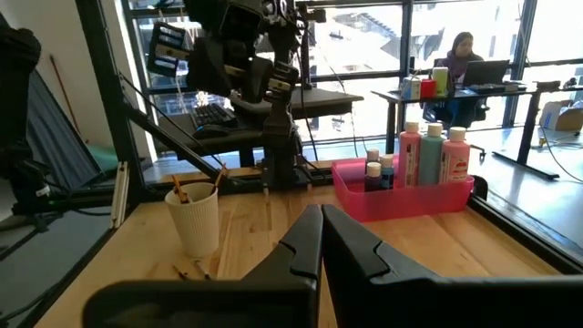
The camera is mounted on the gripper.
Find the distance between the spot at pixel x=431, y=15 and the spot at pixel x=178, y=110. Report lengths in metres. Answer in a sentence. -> The direct distance between the spot at pixel x=431, y=15 and the spot at pixel x=178, y=110 works out to 3.15 meters.
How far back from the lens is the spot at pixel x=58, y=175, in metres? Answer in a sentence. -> The estimated depth of the spot at pixel x=58, y=175 from the camera is 2.60 meters.
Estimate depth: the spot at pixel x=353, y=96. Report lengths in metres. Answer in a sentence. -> The picture puts the spot at pixel x=353, y=96 at a depth of 1.15 meters.
